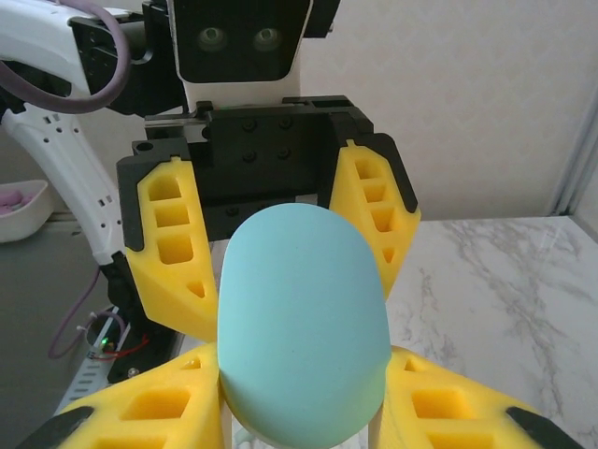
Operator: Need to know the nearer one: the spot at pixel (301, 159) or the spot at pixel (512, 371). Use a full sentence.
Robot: Of the spot at pixel (301, 159) and the spot at pixel (512, 371), the lower depth value goes to the spot at pixel (301, 159).
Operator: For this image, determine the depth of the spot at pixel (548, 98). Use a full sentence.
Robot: The camera is separated from the spot at pixel (548, 98) by 0.66 metres.
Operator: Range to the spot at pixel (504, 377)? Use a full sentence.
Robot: The scene depth at the spot at pixel (504, 377) is 0.45 metres.
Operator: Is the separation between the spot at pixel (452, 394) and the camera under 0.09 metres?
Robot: yes
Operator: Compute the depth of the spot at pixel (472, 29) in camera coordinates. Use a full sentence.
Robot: The camera is separated from the spot at pixel (472, 29) by 0.59 metres.
